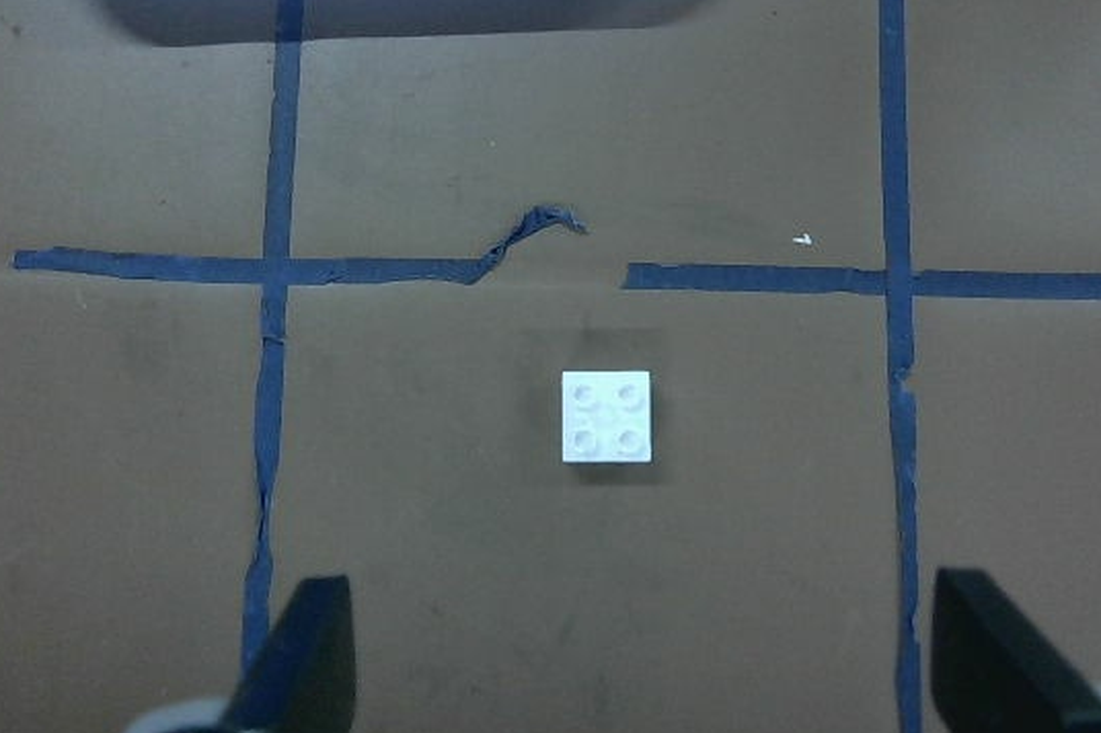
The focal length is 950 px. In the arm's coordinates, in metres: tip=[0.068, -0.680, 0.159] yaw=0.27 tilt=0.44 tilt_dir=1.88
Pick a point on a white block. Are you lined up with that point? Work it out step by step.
White block: at (606, 405)
Where the gripper would land: (618, 597)
Offset right in the picture ≈ -0.002 m
Offset up in the picture ≈ 0.065 m
Picture right, in the arm's axes = (cos(yaw), sin(yaw)) = (cos(0.27), sin(0.27)) = (0.964, 0.267)
Picture up, in the arm's axes = (-sin(yaw), cos(yaw)) = (-0.267, 0.964)
Move = offset right × picture right + offset up × picture up = -0.002 × (0.964, 0.267) + 0.065 × (-0.267, 0.964) = (-0.019, 0.062) m
Target = tip + move = (0.068, -0.680) + (-0.019, 0.062) = (0.049, -0.618) m
Length of the move = √((-0.019)² + 0.062²) = 0.065 m
Lined up (within 0.02 m)? 0.065 ≥ 0.02, so no
